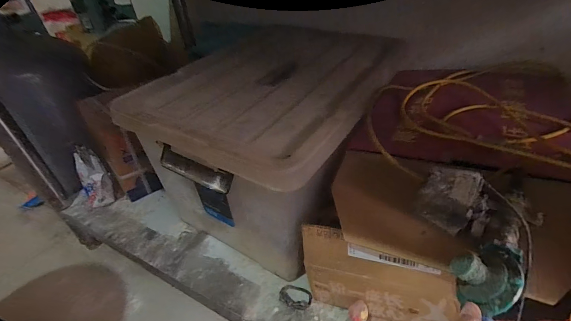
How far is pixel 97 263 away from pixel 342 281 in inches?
31.38

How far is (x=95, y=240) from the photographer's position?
889 millimetres

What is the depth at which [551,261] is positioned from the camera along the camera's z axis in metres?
0.36

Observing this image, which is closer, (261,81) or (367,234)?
(367,234)

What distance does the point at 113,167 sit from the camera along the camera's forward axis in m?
0.83

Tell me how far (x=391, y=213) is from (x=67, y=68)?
101.1cm

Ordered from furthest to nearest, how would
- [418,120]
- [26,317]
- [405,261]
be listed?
[26,317] → [418,120] → [405,261]

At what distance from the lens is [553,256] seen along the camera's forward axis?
0.36 meters

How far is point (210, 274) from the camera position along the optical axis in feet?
2.03

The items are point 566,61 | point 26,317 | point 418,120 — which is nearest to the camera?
point 418,120

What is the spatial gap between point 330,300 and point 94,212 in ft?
2.19

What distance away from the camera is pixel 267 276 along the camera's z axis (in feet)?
2.06

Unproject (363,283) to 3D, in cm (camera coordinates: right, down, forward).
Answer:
(12.6, 19.9, 47.2)

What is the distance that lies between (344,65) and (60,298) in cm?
106.3

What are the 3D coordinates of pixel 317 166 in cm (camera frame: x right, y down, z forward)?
(4.5, 0.9, 40.7)

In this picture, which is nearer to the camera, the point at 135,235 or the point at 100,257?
the point at 135,235

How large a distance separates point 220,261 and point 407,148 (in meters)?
0.46

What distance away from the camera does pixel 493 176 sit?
40.8 cm

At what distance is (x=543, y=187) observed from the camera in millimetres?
390

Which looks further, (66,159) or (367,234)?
(66,159)

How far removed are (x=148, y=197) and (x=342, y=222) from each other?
63.2 centimetres

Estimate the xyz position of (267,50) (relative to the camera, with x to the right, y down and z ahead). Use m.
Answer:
(-0.043, -0.267, 0.710)

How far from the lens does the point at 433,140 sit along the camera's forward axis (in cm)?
50.1
